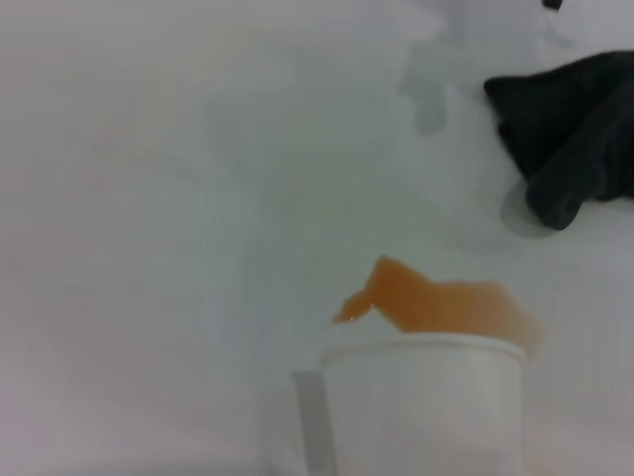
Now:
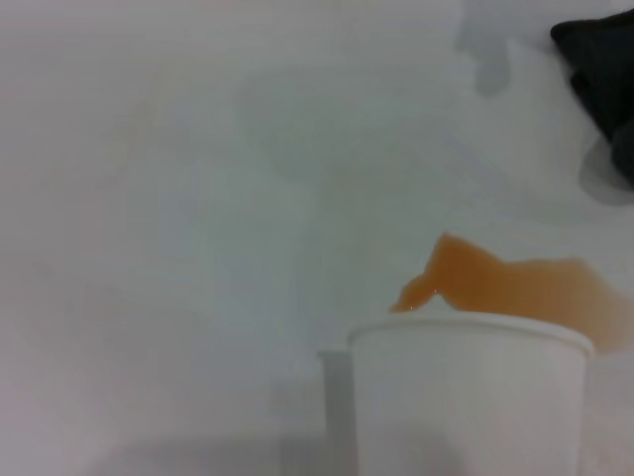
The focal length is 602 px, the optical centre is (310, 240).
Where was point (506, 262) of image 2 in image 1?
[435, 282]
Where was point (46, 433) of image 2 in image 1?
[14, 421]
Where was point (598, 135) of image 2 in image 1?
[520, 177]
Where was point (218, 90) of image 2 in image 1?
[187, 116]
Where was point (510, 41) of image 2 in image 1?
[449, 89]
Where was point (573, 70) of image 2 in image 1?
[501, 120]
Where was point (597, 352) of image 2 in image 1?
[507, 363]
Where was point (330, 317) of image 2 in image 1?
[279, 325]
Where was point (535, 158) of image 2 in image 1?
[464, 193]
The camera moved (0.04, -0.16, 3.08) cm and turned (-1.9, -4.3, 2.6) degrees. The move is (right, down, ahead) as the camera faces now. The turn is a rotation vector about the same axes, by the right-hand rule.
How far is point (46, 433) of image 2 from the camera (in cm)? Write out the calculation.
Same point in image 1: (14, 421)
Lens distortion: small
Without the rotation = (14, 421) rotated by (1.9, 4.3, -2.6) degrees = (78, 406)
Shift in x = 78 - 46 = 32 px
Pixels from centre = 78 - 310 = -232 px
Depth = (focal length × move right - pixels from centre × move ahead) / shift = (602 × 0.04 - (-232) × 3.08) / 32 = (24.08 - (-714.56)) / 32 = 738.64 / 32 = 23.1 cm
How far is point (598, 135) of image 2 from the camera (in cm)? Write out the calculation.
Same point in image 1: (520, 177)
Lens distortion: small
Without the rotation = (520, 177) rotated by (1.9, 4.3, -2.6) degrees = (569, 144)
Shift in x = 569 - 598 = -29 px
Pixels from centre = 569 - 310 = 259 px
Depth = (focal length × move right - pixels from centre × move ahead) / shift = (602 × 0.04 - 259 × 3.08) / (-29) = (24.08 - 797.72) / (-29) = -773.64 / (-29) = 26.7 cm
